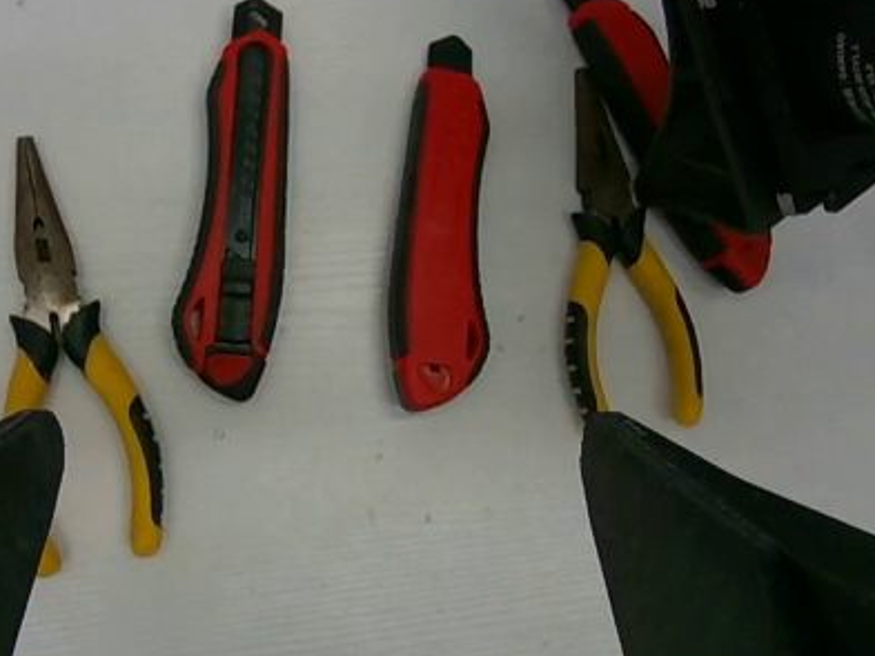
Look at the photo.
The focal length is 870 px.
If someone slid the red-and-black plastic utility knife @ (225, 310) farther out on the gripper's same side, would it move right or left as seen by the camera?
(A) left
(B) right
Answer:
(A) left
Suppose a grasp at the current spot misses the red-and-black plastic utility knife @ (225, 310). Seen from the camera, which side of the empty grasp is the red-and-black plastic utility knife @ (225, 310) on, left or right?
(A) right
(B) left
Answer:
(B) left
Suppose the red utility knife @ (439, 334) and the yellow-handled pliers @ (52, 323) trade spots. Would the red utility knife @ (439, 334) then be the one farther left in the image?
(A) no
(B) yes
Answer:
(B) yes
In a horizontally flipped copy of this photo, which side of the yellow-handled pliers @ (52, 323) would the red utility knife @ (439, 334) be on: right or left?
(A) left
(B) right
Answer:
(A) left
